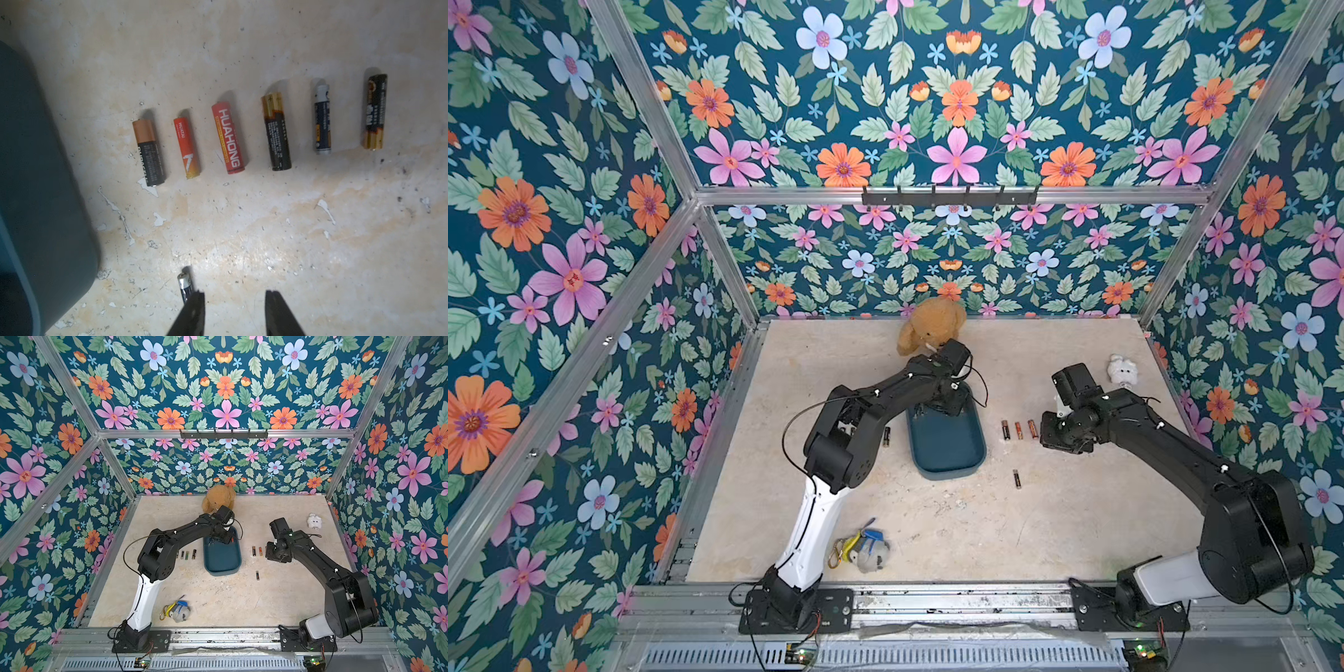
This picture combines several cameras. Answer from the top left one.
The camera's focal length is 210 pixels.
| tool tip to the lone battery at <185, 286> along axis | 0.06 m |
